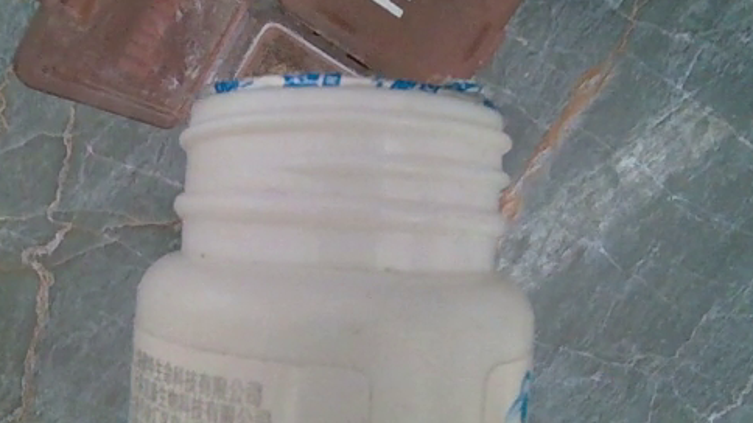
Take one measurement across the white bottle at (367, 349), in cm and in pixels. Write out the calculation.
True size ~ 4.1 cm
Endpoints: (134, 340), (532, 356)
Apparent size = sqrt((532 - 134)**2 + (356 - 340)**2) = 398 px
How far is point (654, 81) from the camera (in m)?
0.137
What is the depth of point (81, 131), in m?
0.132
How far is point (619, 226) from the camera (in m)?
0.146
